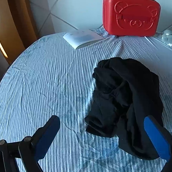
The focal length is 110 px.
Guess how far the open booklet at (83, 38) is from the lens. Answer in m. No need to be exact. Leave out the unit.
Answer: 0.50
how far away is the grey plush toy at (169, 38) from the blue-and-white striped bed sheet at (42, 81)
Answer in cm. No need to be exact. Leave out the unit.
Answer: 66
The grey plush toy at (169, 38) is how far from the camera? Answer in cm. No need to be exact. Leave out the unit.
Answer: 40
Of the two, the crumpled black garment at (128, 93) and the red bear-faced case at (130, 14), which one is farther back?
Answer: red bear-faced case
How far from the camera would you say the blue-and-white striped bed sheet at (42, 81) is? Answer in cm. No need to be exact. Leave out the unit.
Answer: 38
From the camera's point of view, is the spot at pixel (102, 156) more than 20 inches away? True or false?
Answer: False
